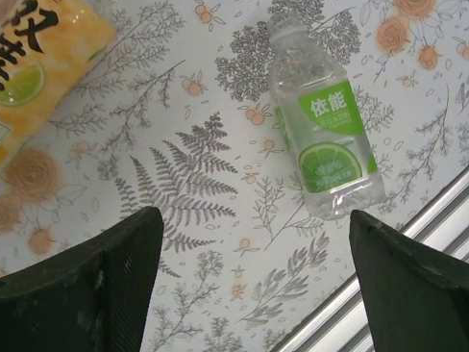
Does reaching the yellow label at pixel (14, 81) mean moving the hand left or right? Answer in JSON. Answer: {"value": "left"}
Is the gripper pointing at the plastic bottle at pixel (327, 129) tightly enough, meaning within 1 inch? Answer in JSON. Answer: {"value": false}
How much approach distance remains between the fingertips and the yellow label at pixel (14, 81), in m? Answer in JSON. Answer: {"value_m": 0.123}
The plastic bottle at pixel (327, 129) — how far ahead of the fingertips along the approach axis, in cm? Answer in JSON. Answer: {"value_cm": 11.8}
